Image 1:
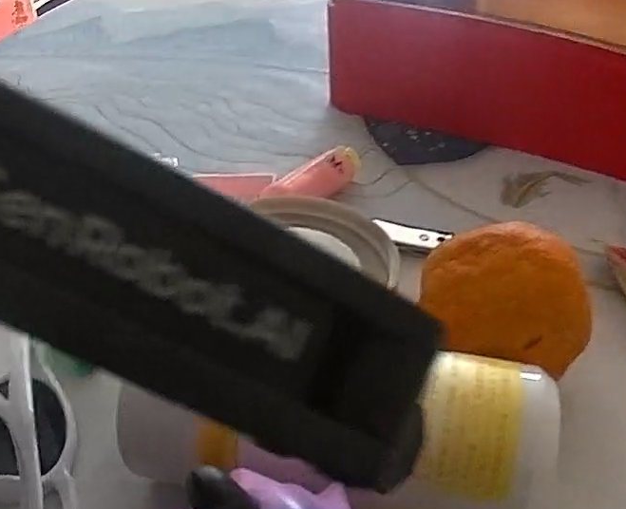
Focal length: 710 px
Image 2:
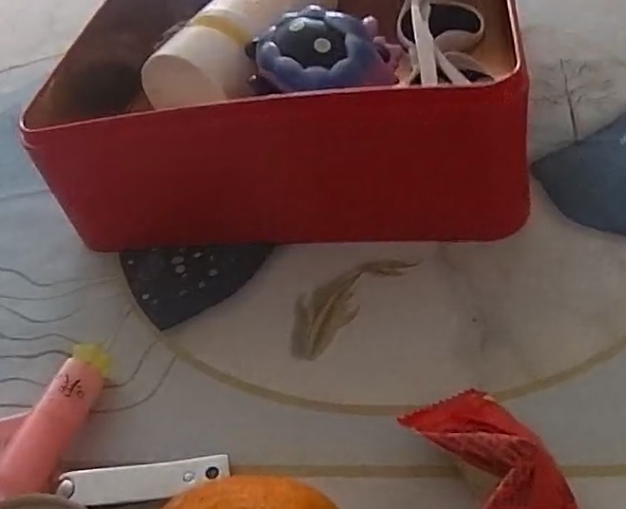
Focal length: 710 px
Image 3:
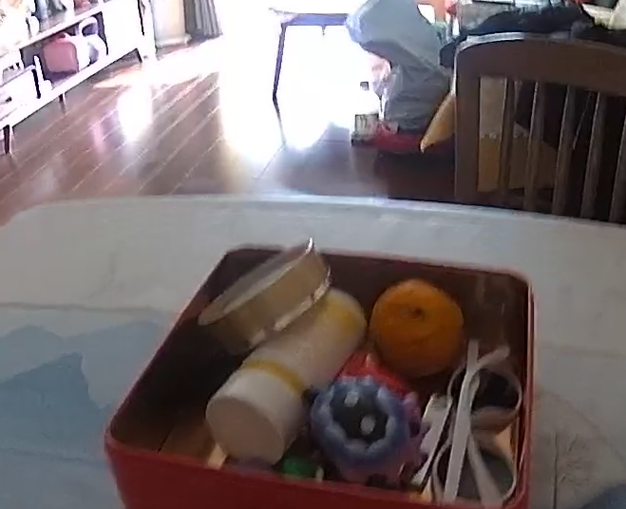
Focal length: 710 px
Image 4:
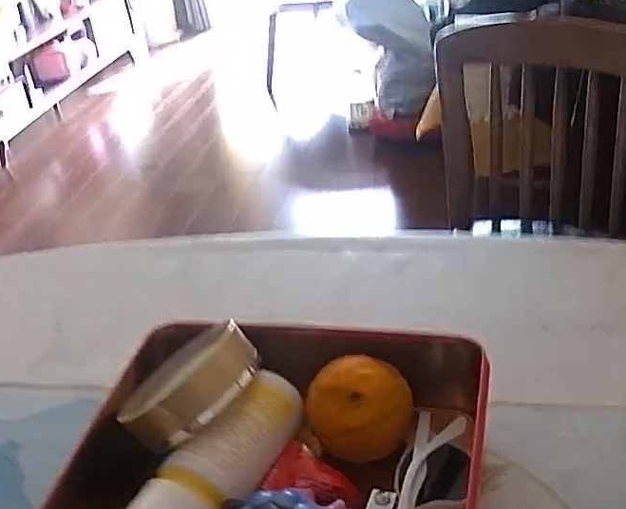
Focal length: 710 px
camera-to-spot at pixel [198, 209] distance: 2407 mm
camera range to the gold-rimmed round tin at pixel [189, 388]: 307 mm
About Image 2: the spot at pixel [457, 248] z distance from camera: 242 mm
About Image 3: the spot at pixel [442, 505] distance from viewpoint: 244 mm
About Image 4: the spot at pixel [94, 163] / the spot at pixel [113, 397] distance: 2780 mm
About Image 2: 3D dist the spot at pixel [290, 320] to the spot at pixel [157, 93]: 118 mm
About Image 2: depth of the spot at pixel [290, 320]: 234 mm
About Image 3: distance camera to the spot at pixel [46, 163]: 2957 mm
